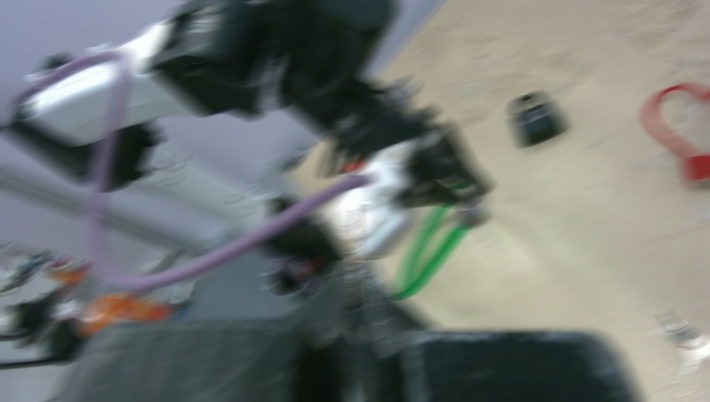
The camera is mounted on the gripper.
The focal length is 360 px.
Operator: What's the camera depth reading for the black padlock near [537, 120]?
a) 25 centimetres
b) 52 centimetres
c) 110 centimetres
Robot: b) 52 centimetres
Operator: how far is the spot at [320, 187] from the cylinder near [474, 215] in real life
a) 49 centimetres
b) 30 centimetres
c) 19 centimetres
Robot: a) 49 centimetres
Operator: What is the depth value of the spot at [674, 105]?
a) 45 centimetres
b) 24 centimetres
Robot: a) 45 centimetres
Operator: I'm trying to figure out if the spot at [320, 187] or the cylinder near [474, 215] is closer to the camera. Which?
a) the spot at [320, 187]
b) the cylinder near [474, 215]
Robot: b) the cylinder near [474, 215]
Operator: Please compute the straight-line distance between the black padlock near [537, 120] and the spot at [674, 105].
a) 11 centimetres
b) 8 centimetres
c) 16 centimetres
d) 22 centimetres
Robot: c) 16 centimetres
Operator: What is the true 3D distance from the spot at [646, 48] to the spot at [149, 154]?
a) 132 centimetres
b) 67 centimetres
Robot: b) 67 centimetres
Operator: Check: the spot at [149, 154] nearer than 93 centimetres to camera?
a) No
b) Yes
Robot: b) Yes
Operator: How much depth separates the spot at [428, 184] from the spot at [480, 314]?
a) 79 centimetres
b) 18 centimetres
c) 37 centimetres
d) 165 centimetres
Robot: b) 18 centimetres
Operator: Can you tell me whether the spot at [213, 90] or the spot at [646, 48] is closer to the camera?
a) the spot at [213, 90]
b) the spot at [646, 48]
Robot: a) the spot at [213, 90]
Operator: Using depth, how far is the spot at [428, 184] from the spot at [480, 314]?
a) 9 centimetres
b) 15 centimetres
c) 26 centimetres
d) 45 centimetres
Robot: c) 26 centimetres
